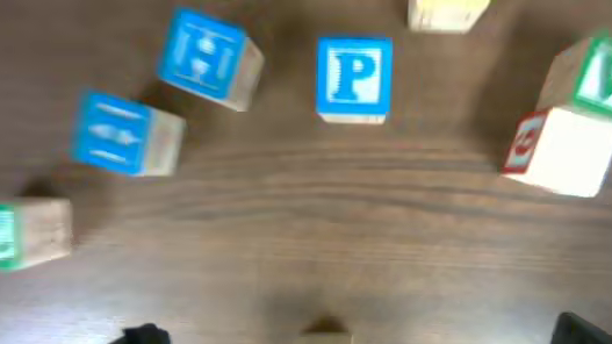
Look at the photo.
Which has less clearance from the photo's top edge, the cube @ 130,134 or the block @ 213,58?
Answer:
the block
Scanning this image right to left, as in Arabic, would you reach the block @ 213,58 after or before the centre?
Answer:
after
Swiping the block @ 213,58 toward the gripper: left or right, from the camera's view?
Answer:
right
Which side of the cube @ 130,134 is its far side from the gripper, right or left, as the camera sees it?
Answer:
left
